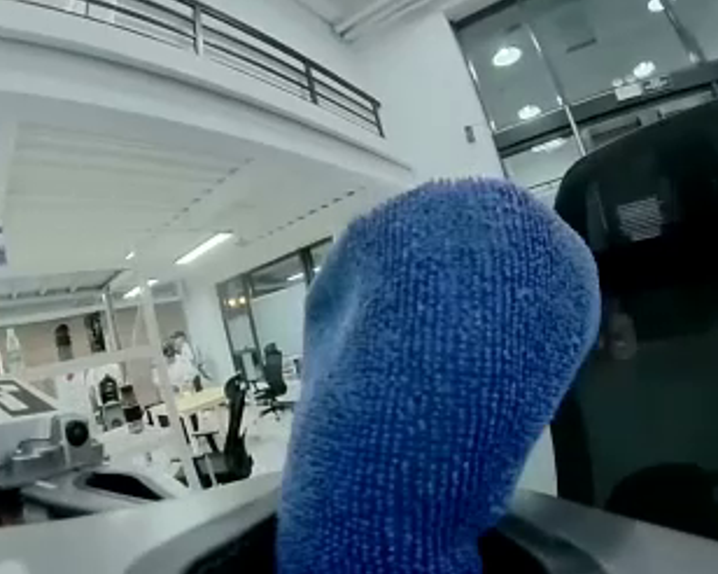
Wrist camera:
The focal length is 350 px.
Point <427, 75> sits 3.7 m from the camera.
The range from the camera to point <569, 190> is 0.4 m.
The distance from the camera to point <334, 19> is 3.8 m.
